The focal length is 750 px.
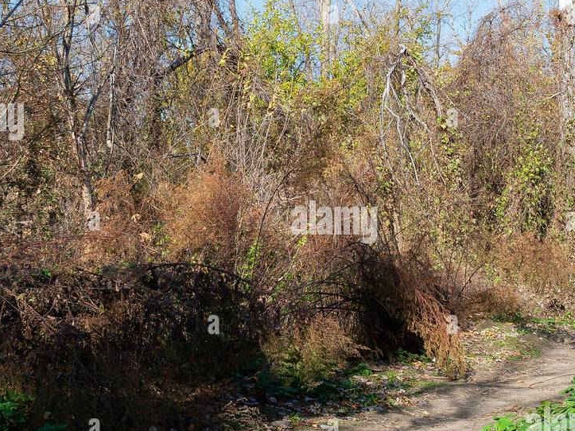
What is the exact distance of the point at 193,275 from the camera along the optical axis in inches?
301

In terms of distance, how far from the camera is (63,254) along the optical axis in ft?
27.9

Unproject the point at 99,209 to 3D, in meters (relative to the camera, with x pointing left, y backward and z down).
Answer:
(2.77, -11.29, -0.08)

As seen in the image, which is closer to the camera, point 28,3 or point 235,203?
point 235,203

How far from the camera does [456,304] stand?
12.0 metres

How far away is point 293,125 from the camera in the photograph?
13.4m

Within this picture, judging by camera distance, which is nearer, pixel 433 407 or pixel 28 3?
pixel 433 407

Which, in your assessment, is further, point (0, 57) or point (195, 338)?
point (0, 57)

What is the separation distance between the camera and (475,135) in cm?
1830

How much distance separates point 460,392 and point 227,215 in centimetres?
363

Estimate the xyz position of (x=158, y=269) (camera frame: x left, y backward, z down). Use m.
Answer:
(1.26, -7.47, 0.54)

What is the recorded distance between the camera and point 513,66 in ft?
64.0

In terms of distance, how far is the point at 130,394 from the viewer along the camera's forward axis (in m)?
6.51

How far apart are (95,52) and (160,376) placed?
31.0ft

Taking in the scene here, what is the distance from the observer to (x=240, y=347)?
8.20 m

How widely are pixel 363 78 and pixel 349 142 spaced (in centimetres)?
463

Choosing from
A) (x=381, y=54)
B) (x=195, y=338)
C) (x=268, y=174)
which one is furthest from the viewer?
(x=381, y=54)

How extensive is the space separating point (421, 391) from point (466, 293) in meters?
3.88

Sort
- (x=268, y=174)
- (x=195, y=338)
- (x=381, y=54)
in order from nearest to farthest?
1. (x=195, y=338)
2. (x=268, y=174)
3. (x=381, y=54)

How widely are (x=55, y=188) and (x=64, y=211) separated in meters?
0.57

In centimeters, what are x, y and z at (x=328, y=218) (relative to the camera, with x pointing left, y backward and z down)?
(-59, -1087, 4)

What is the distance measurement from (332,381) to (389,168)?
17.2 ft

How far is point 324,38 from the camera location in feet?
67.2
